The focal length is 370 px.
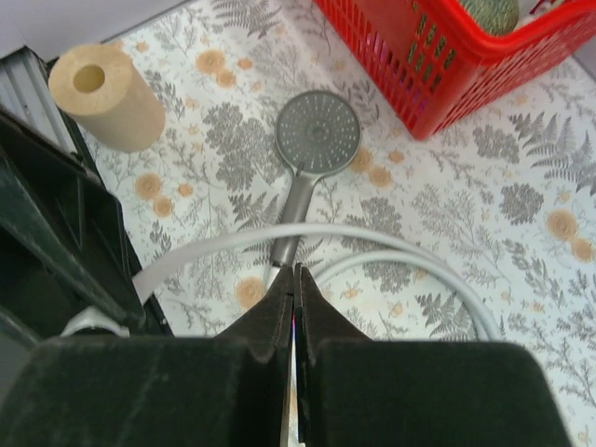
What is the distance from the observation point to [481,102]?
0.483 metres

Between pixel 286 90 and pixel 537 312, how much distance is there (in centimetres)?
46.1

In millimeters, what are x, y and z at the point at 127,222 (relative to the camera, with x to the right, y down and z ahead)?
(-241, -8, 514)

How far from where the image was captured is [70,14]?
578 mm

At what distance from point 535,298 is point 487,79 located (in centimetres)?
28.2

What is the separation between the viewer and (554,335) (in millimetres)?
455

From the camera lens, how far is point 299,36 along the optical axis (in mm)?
575

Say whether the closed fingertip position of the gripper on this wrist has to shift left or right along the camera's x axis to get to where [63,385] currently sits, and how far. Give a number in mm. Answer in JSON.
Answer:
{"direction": "left", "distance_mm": 19}

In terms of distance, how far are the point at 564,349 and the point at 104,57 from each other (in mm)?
682

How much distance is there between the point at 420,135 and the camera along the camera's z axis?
50.1 centimetres

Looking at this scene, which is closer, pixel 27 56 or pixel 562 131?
pixel 562 131

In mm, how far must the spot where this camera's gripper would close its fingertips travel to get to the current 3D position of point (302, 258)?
343

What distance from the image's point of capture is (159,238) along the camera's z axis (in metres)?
0.506

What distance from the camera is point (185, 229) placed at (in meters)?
0.508

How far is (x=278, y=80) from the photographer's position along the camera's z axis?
557mm

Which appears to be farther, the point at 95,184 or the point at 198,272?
the point at 198,272

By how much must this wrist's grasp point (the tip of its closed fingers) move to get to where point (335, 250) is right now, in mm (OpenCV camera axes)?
(52, 11, 343)

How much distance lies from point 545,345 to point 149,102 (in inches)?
23.77

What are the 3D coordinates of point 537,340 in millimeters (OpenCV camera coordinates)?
(301, 142, 455)

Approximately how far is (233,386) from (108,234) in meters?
0.170

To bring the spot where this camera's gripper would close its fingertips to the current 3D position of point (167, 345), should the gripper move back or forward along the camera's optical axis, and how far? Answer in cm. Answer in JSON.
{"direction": "back", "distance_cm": 11.5}

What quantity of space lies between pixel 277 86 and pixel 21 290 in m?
0.481

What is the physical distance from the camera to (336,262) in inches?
19.09

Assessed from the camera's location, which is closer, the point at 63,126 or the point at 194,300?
the point at 194,300

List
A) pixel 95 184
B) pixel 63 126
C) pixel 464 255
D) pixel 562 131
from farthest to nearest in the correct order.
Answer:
pixel 63 126
pixel 562 131
pixel 464 255
pixel 95 184

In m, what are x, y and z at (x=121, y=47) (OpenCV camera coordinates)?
(-0.285, -0.290, 0.584)

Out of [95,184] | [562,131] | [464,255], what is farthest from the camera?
[562,131]
